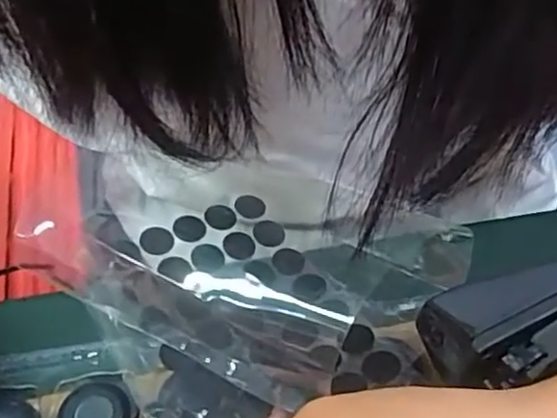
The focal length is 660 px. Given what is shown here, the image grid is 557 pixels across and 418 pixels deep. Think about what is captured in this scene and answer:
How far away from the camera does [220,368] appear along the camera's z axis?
241 mm

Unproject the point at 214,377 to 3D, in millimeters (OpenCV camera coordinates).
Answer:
(-23, 62, 239)

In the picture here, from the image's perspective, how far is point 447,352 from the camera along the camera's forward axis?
218 mm

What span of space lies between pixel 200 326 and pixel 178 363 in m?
0.018

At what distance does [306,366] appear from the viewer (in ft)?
0.793

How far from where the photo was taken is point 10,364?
10.38 inches

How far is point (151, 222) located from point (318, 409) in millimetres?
223

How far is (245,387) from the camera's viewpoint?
0.237 metres

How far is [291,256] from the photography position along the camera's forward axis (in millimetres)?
279

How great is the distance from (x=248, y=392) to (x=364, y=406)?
0.212ft

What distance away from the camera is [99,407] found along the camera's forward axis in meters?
0.247

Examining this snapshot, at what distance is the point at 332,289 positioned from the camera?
266 mm

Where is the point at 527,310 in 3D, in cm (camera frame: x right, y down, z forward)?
(8.1, 3.3, 21.3)

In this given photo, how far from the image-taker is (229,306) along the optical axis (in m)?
0.259

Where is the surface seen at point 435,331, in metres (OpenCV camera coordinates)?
(0.053, 0.042, 0.222)
